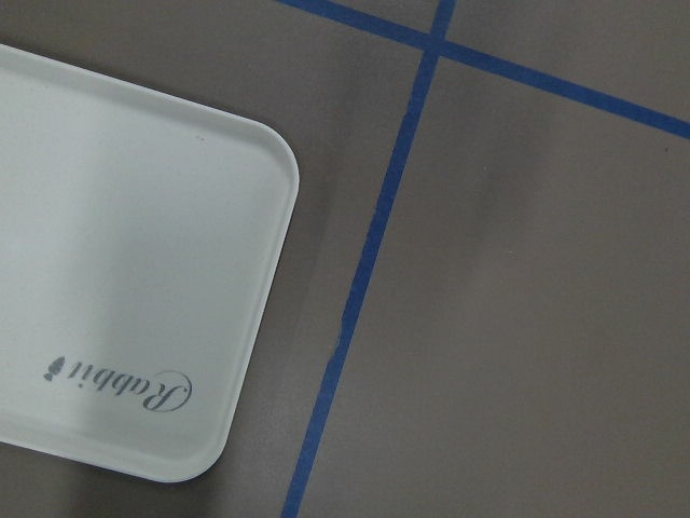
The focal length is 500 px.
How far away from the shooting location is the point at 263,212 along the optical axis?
0.994 feet

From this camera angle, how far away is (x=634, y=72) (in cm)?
31.1

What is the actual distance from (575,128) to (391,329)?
0.170 m

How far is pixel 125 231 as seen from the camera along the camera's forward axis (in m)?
0.300

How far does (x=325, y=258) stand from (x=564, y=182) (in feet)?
0.516

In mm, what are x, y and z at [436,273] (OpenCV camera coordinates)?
(56, 10, 312)

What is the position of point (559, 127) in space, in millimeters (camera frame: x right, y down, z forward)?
(132, -81, 310)

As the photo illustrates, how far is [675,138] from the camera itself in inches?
12.37

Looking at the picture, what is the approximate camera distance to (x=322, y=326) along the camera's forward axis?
311mm

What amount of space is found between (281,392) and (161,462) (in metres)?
0.086

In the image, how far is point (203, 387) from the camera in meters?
0.308

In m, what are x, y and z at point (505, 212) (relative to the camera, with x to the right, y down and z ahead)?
(0.099, -0.028, 0.312)

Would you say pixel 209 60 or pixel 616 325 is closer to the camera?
pixel 209 60

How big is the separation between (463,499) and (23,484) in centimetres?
27.6

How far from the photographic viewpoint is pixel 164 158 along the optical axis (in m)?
0.298

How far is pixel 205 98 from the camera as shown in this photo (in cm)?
29.9

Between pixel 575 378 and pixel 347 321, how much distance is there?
151mm

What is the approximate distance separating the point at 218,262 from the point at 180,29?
14.0 centimetres

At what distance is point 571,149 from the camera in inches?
12.26
